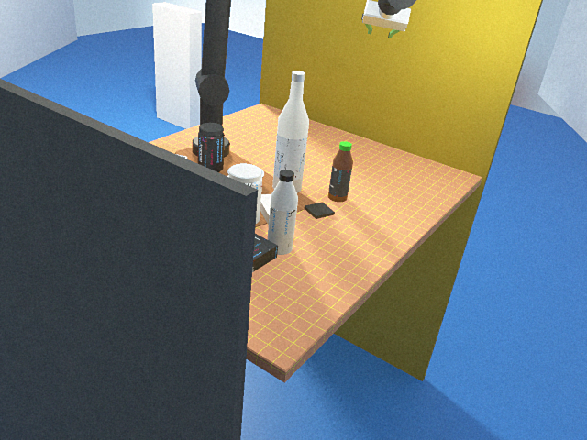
I want to know how far the tile located at (319, 210) is from the camera. Report lengths in metres. Roughly is fine.
Roughly 1.3 metres from the viewpoint.
Guess how far the bottle located at (341, 173) is from the lens. Report lengths in metres. Roughly is fine.
Looks like 1.3 metres.
I need to know if the jar located at (211, 146) is closer than 2 metres to the camera. Answer yes or no.
yes
At what distance from the camera does the spot at (41, 439) appear, in metres? Roughly is fine.
Roughly 1.3 metres from the viewpoint.
Is the spot at (129, 421) located more distant from the camera compared to the spot at (106, 159)? Answer yes or no.
yes
Say the depth of the spot at (207, 115). Report lengths in metres. Roughly is fine.
Approximately 1.5 metres.
Estimate the camera's range to the spot at (378, 236). Report lengths in metres. Roughly is fine.
Around 1.2 metres.
